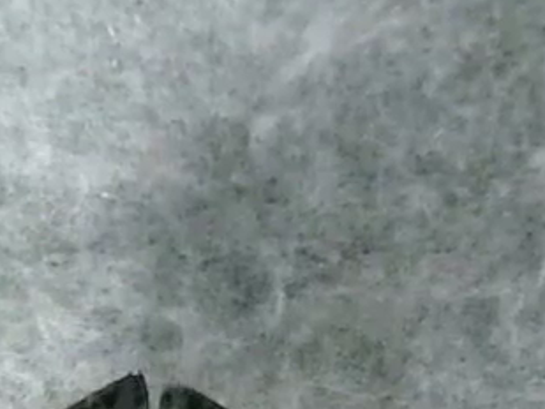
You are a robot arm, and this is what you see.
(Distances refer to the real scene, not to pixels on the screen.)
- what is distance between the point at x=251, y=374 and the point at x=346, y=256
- 2.4 cm
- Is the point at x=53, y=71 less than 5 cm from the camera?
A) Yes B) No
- B
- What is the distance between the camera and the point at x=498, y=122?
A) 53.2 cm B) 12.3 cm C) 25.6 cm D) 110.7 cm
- B
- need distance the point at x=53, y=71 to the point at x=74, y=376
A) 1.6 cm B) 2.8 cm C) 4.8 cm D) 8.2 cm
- C
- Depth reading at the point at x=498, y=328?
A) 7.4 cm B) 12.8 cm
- B
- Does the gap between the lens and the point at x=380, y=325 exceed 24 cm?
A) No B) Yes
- A
